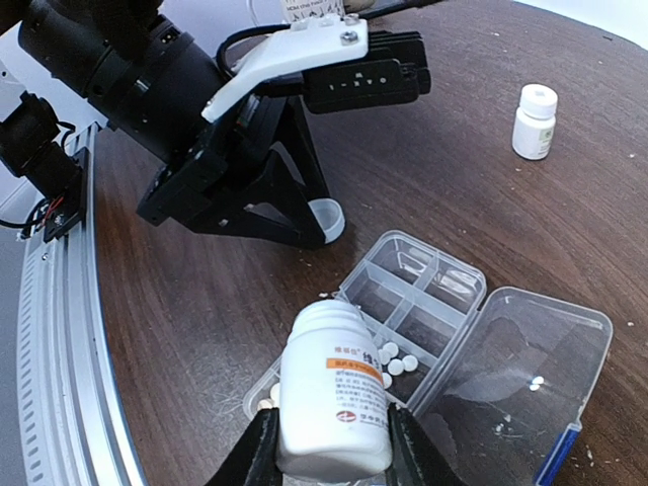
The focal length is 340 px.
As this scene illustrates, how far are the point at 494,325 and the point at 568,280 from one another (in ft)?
0.18

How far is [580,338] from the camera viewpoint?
0.466ft

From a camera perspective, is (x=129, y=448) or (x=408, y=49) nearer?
(x=408, y=49)

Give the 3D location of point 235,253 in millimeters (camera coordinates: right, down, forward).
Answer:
(-65, 9, 234)

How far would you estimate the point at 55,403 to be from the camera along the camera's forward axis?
0.619 feet

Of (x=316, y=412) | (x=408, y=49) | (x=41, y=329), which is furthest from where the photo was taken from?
(x=41, y=329)

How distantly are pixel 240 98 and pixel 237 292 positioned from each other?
0.13 meters

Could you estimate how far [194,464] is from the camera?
0.15 meters

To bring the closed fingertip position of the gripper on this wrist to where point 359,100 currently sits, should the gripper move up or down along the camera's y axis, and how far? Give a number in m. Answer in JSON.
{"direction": "up", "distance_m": 0.110}

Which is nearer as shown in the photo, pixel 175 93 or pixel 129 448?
pixel 175 93

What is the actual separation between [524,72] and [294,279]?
0.31m

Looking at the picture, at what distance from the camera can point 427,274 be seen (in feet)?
0.57

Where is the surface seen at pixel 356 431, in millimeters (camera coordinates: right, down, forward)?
(7, 46, 75)

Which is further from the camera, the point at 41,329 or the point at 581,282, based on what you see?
the point at 41,329

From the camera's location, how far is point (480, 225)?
0.20m

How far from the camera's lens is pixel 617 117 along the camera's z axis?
22.3 cm

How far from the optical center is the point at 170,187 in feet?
0.44

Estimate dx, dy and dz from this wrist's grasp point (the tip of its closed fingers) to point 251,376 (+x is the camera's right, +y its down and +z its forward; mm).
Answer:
(-45, 21, 86)

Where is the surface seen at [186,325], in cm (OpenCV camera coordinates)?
(-9.3, 5.6, 20.8)

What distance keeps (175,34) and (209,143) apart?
0.200ft

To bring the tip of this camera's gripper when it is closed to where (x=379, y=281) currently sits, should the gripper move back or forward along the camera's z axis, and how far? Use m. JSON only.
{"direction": "forward", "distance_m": 0.085}

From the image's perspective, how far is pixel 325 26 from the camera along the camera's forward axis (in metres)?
0.13

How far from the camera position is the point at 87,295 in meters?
0.25

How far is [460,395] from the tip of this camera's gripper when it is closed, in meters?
0.08

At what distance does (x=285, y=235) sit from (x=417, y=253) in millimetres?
75

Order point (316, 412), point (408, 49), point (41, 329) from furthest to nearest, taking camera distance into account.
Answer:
point (41, 329) → point (408, 49) → point (316, 412)

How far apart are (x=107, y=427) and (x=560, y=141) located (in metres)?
0.39
